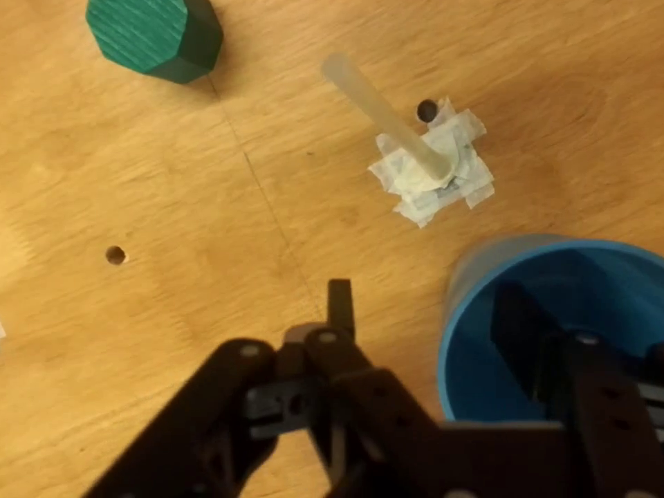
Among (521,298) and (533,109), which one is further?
(533,109)

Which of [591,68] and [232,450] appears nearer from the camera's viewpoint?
[232,450]

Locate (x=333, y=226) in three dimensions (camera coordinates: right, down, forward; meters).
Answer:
(0.000, -0.010, 0.227)

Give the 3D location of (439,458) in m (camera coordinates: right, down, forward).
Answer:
(0.016, 0.032, 0.076)

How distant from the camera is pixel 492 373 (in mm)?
207

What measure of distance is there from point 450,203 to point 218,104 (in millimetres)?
110

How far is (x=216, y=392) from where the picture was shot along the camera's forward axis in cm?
10.2

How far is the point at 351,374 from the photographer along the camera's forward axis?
0.10 m

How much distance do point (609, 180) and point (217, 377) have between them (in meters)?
0.18

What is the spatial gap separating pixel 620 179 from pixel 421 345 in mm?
109

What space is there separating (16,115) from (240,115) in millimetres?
107

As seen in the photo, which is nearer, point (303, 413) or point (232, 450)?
point (232, 450)

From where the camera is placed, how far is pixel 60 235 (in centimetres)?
24.4

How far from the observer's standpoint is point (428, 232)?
0.22 meters

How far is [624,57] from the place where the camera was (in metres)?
0.20

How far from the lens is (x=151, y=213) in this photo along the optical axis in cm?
23.6

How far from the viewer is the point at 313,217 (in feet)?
0.75

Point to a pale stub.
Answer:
(377, 107)
